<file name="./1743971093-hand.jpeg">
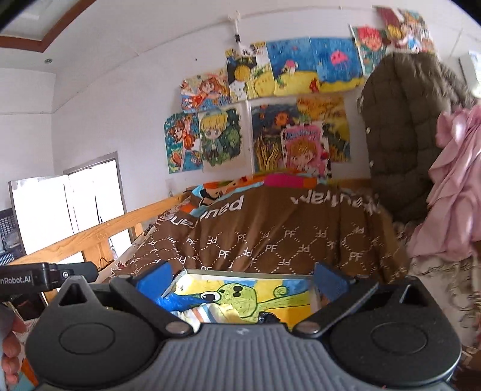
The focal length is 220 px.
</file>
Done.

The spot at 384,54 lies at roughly 84.3 cm from the camera.
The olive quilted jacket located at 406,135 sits 59.1 cm from the camera.
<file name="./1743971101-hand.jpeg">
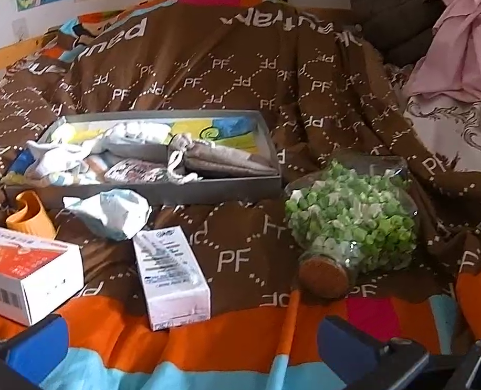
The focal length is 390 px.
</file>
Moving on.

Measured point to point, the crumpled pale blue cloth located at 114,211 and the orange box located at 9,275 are 14.3 cm apart.
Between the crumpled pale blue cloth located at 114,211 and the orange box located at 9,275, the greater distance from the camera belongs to the crumpled pale blue cloth.
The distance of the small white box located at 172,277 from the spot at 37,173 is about 22.3 cm.
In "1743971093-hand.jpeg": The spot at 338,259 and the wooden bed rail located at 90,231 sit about 74.4 cm from each other.
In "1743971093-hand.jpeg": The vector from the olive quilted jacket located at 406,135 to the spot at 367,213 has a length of 31.7 cm.
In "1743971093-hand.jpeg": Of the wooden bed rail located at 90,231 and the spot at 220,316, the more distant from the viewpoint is the wooden bed rail located at 90,231.
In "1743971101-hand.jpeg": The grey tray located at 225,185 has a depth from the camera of 44.7 cm.
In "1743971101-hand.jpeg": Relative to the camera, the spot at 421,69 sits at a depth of 62.7 cm.
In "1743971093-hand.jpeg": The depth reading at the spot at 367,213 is 64.9 cm.
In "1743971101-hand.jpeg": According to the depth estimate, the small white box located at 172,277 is 31.9 cm from the camera.
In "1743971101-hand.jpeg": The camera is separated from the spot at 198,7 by 84.6 cm.
